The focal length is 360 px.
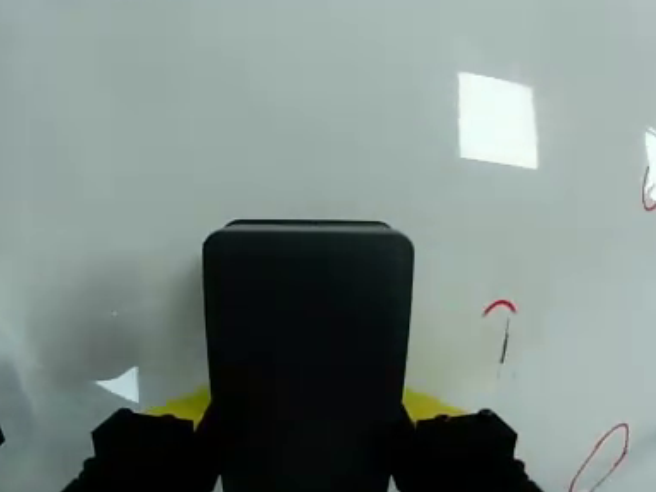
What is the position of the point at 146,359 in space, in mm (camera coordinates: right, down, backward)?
(-67, 42, -118)

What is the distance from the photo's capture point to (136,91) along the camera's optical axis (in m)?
0.12

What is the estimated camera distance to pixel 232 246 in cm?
7.9

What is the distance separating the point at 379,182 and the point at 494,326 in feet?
0.22

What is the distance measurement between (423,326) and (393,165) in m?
0.06

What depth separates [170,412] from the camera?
0.08m

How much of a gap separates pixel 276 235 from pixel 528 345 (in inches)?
4.26

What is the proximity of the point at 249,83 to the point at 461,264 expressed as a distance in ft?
0.32

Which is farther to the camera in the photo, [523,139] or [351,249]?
[523,139]

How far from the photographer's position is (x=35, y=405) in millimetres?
116

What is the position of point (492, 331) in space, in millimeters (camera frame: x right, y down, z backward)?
(62, 31, -122)

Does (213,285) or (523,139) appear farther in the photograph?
(523,139)

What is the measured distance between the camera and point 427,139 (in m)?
0.12

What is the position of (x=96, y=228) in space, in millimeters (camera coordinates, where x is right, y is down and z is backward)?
(-87, -7, -116)

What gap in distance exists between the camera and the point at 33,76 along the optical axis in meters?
0.11

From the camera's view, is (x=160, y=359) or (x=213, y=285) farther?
(x=160, y=359)

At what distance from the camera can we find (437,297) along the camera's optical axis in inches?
4.77

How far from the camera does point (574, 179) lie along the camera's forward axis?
4.80 inches

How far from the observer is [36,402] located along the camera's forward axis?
0.380ft

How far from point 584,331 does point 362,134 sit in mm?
123

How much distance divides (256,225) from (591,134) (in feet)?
0.48
